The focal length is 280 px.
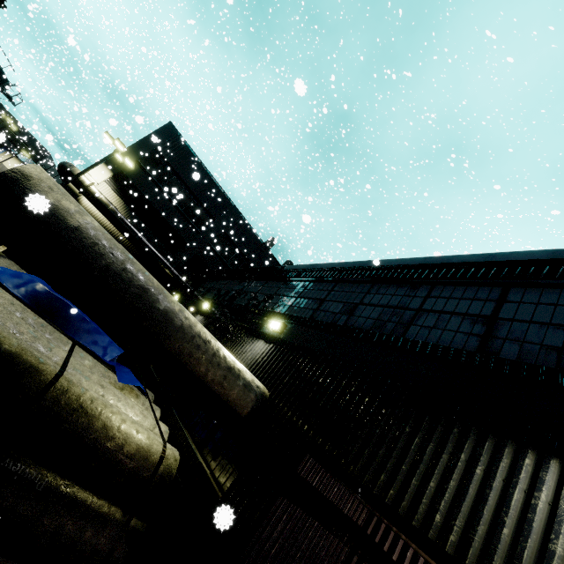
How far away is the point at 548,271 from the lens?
4121 millimetres

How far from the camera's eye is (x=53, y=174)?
77188mm

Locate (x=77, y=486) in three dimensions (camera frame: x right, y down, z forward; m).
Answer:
(-3.10, 3.11, 4.29)

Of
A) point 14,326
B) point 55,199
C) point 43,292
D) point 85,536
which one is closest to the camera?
point 55,199

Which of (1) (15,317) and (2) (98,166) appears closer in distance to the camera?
(1) (15,317)

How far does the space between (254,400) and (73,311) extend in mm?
4519

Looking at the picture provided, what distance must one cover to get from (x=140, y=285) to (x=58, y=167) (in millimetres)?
20107

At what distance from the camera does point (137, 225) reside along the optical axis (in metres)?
21.4

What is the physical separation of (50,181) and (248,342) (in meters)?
5.57

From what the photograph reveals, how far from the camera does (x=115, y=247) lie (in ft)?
13.9

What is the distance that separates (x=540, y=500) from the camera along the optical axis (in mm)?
2506

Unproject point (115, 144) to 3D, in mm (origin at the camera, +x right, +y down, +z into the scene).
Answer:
(-10870, -9025, 18453)

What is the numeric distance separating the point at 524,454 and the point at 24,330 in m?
7.47

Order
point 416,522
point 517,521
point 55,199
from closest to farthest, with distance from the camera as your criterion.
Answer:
point 517,521, point 416,522, point 55,199

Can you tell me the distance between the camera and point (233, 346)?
27.1 feet

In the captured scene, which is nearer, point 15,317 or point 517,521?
point 517,521

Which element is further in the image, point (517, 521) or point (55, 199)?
point (55, 199)

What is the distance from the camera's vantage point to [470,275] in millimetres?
4957

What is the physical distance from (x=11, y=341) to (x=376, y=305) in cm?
639

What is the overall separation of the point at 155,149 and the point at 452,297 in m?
23.9

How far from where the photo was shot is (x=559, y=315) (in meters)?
3.73

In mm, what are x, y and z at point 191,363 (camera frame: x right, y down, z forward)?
(-1493, 1347, 4660)

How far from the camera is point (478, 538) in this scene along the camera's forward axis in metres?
2.56
